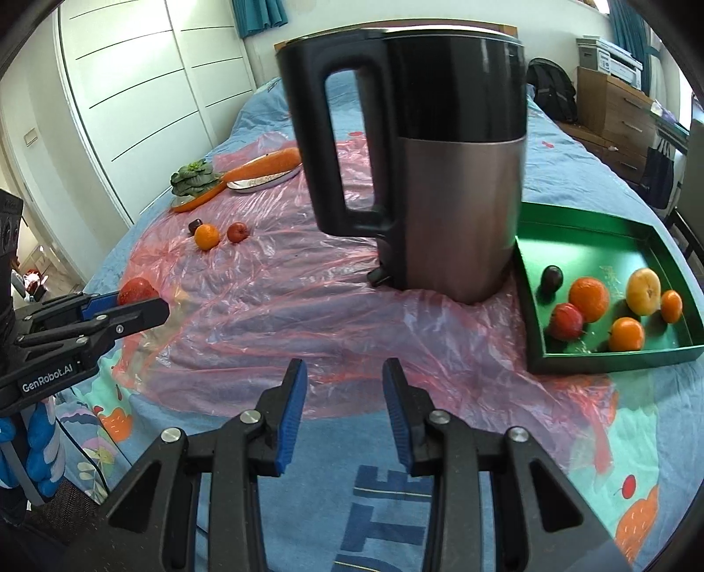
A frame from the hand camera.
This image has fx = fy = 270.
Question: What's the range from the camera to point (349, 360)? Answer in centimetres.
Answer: 21.8 centimetres

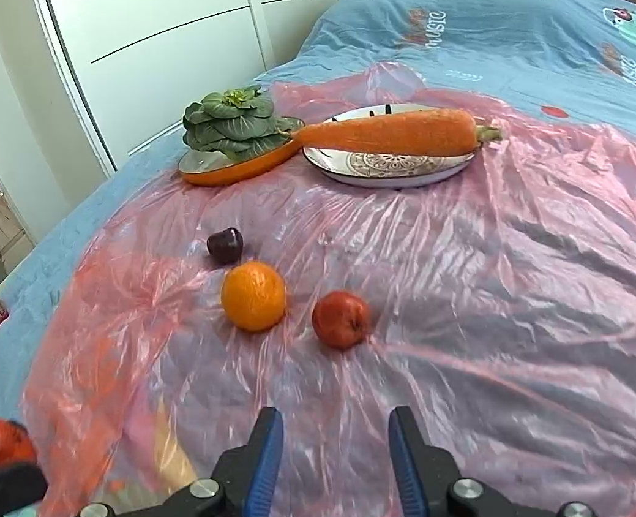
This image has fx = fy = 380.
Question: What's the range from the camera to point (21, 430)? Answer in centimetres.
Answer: 10.9 centimetres

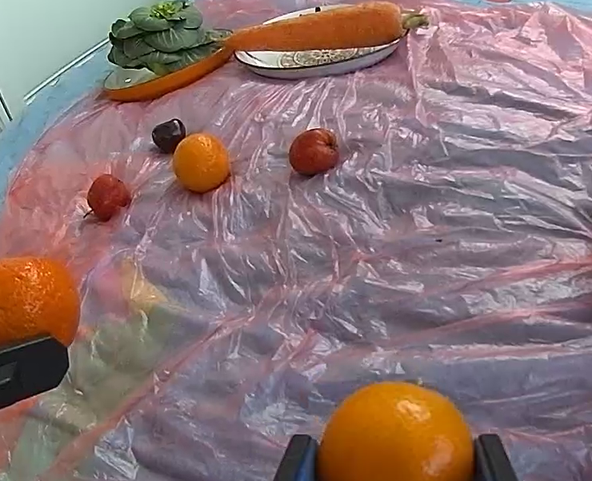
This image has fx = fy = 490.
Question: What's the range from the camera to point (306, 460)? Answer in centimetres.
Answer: 10.4 centimetres

